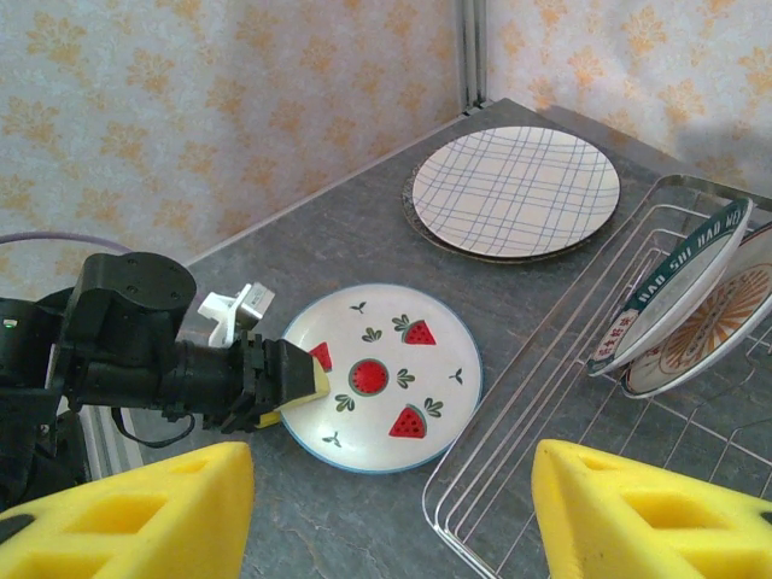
Given a maximum fingertip travel of 90 cm, is the rack located at (706,428) out of reach of the gripper? Return a boolean.
false
Considering the location of the white red-fruit plate located at (395,350), what displacement along the camera's left/right, up/down and forward/back would the rack located at (706,428) need to reach it? In cm, please. Round it.
left 27 cm, up 6 cm, forward 9 cm
